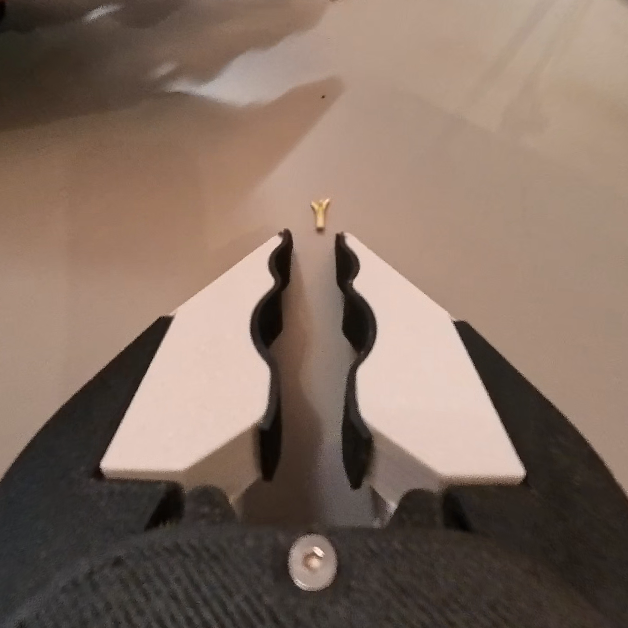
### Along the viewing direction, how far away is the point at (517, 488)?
2.5 inches

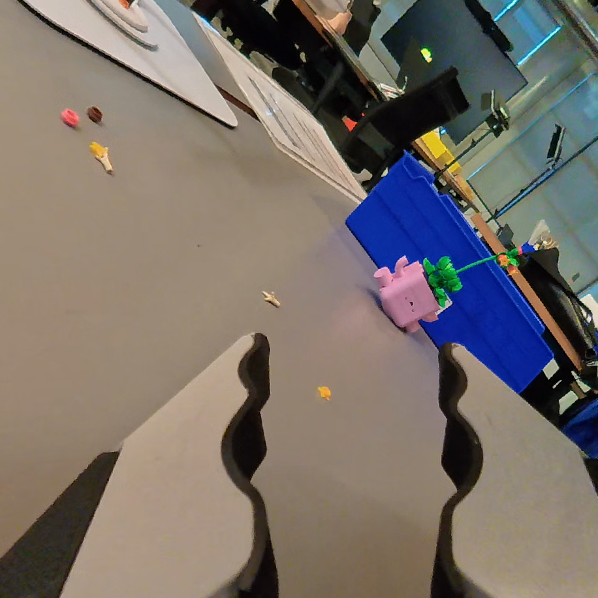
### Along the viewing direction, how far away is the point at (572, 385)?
73.0 inches

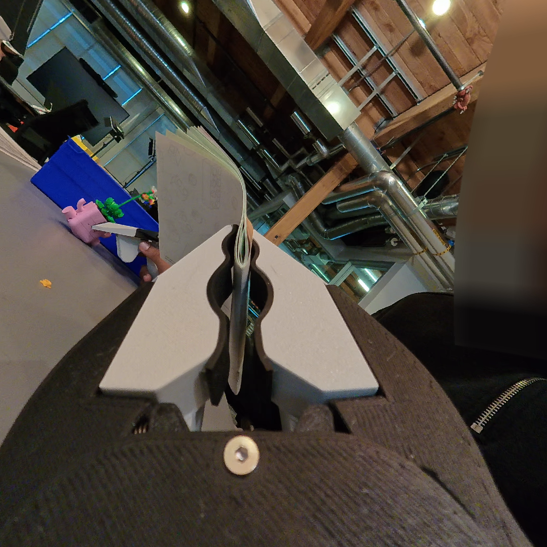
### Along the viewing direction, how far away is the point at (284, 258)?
4.2 inches

